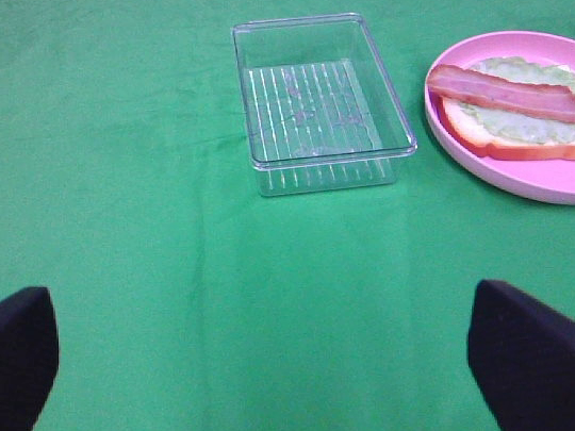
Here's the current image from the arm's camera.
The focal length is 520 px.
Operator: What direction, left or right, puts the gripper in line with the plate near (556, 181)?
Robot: right
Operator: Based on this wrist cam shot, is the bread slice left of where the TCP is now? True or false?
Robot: False.
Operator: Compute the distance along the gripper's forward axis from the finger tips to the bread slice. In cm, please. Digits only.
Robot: 35.0
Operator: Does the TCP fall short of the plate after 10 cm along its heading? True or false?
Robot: True.
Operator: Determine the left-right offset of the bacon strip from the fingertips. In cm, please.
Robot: 19.5 right
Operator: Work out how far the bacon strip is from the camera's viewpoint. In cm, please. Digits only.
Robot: 48.9
